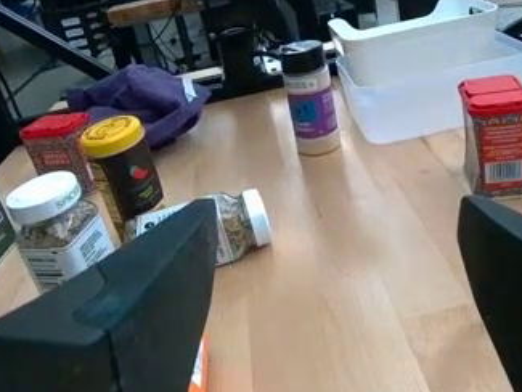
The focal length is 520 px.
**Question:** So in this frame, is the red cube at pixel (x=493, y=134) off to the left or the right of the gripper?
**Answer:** Right.

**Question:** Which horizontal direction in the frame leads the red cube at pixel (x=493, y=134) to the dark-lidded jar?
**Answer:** Left.

